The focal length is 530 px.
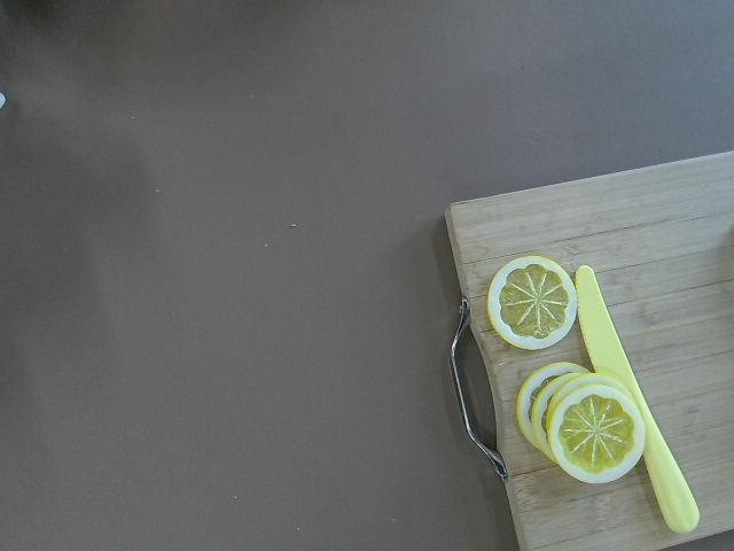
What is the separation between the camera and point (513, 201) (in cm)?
35.1

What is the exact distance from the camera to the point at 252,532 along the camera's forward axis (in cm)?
32.5

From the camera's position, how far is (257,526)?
1.068 ft

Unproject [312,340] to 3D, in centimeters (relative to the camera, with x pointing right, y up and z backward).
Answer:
(-3.5, -4.0, -34.3)

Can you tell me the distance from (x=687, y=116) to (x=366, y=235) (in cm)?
25.1

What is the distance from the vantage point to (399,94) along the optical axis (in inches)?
14.60

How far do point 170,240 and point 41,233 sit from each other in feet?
0.265

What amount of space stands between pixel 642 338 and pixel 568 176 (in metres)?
0.120

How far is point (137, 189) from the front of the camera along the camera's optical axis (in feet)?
1.142

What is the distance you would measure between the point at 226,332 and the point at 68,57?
21.4cm

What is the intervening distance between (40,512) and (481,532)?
268mm

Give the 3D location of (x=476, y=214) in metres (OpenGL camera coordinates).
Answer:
(0.071, 0.042, -0.348)

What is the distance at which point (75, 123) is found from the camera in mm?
351

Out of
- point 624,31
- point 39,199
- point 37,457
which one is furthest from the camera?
point 624,31

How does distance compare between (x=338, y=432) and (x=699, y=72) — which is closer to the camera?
(x=338, y=432)

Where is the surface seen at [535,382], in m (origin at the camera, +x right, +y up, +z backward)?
(0.105, -0.065, -0.334)

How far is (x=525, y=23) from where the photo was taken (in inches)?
15.17

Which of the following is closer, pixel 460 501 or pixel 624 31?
pixel 460 501

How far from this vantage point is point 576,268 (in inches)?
13.76

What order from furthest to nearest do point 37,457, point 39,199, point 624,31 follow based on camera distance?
point 624,31, point 39,199, point 37,457

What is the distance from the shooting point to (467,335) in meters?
0.349
